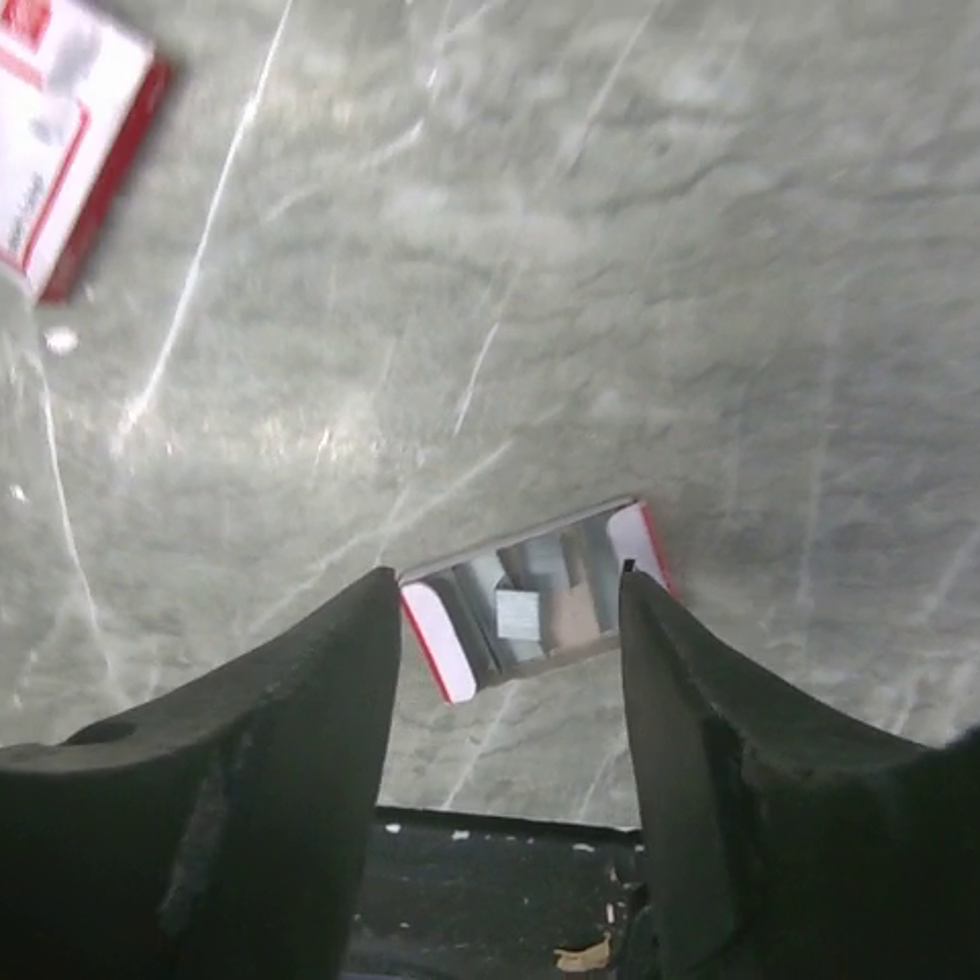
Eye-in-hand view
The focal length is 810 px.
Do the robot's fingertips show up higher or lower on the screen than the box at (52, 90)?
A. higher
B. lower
B

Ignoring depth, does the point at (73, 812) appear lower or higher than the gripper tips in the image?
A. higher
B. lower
B

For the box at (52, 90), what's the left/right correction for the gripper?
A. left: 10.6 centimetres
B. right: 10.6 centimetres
A

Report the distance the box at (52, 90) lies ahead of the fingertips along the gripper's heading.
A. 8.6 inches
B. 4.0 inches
B

